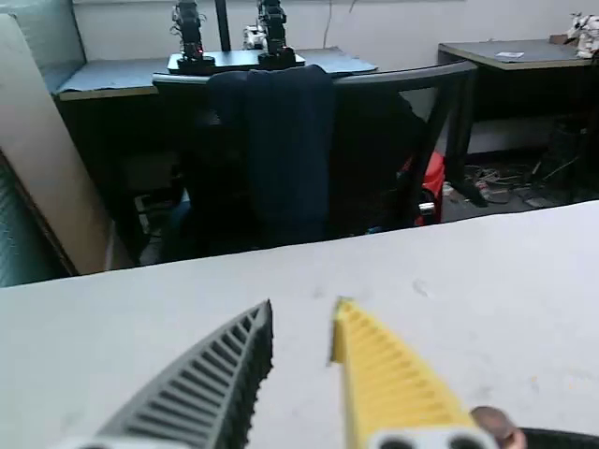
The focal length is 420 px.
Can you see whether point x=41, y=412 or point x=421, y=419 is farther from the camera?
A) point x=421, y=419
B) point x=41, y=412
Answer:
B
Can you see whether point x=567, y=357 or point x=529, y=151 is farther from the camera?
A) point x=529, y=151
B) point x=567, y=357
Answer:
A
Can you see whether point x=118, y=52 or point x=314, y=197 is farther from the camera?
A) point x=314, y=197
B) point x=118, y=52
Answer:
B
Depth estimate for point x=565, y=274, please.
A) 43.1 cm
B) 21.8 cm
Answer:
A
